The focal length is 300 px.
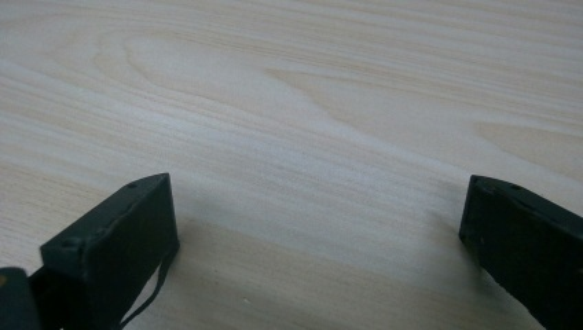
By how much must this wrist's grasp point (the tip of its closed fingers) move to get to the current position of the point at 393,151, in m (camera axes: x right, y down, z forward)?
(0.030, -0.011, 0.000)

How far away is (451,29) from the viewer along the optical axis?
5.64 inches

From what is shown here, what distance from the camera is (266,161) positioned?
0.110m

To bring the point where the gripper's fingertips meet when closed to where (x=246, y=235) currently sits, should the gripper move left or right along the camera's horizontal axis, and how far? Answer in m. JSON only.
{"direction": "left", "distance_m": 0.023}

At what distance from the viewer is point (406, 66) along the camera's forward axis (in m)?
0.132

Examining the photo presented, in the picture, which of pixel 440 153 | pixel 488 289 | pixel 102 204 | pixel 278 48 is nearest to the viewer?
pixel 102 204

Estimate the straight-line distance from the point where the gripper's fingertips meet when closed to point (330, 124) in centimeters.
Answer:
2.4

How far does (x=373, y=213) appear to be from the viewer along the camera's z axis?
0.332ft

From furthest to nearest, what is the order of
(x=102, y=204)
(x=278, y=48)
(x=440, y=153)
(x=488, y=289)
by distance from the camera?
(x=278, y=48)
(x=440, y=153)
(x=488, y=289)
(x=102, y=204)

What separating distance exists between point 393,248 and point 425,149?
4.1 cm

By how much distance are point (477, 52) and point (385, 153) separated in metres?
0.073

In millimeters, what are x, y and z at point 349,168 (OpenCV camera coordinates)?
(22, 1, 109)

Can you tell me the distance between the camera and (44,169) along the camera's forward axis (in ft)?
0.358

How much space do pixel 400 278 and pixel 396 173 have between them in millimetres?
36

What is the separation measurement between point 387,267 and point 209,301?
0.055m

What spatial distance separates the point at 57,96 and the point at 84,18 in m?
0.049

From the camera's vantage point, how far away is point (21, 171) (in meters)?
0.109

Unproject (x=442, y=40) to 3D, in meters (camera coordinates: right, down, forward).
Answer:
(0.071, -0.058, 0.140)

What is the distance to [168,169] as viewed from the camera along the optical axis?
0.109 meters

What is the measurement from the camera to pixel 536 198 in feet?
0.224

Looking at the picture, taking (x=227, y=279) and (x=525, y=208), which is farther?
(x=227, y=279)

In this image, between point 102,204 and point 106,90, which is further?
point 106,90

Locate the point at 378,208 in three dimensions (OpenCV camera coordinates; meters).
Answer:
(0.030, 0.015, 0.102)

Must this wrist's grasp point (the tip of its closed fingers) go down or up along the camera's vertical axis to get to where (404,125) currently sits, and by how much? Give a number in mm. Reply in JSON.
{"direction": "up", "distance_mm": 22}

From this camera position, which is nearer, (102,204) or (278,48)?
(102,204)

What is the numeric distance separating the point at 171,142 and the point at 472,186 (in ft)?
0.334

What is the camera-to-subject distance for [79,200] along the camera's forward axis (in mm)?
104
